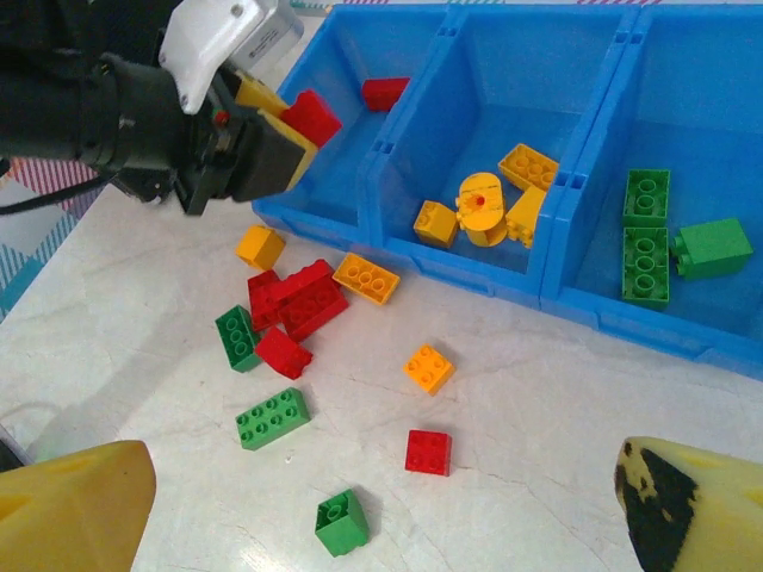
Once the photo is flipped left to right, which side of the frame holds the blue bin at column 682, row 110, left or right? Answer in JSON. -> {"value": "left"}
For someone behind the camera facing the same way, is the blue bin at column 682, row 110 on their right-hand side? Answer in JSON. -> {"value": "yes"}
